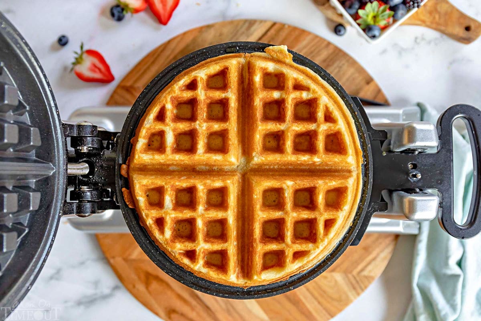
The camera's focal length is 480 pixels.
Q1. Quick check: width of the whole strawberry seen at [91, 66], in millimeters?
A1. 28 mm

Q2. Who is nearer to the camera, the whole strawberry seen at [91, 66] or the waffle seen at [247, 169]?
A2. The waffle

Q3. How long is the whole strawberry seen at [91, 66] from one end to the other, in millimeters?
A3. 43 mm

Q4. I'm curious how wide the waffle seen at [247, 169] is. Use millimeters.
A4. 164 mm

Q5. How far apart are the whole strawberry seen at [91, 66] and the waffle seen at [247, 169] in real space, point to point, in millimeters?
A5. 182 mm

